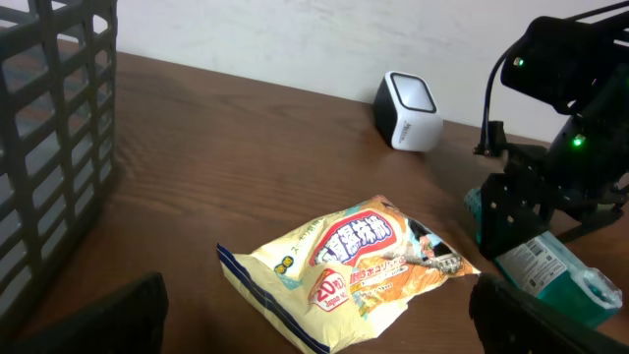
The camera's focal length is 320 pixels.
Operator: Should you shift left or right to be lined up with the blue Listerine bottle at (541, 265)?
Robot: right
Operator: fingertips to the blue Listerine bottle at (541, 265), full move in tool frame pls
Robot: 0.220 m right, 0.141 m down and 0.169 m forward
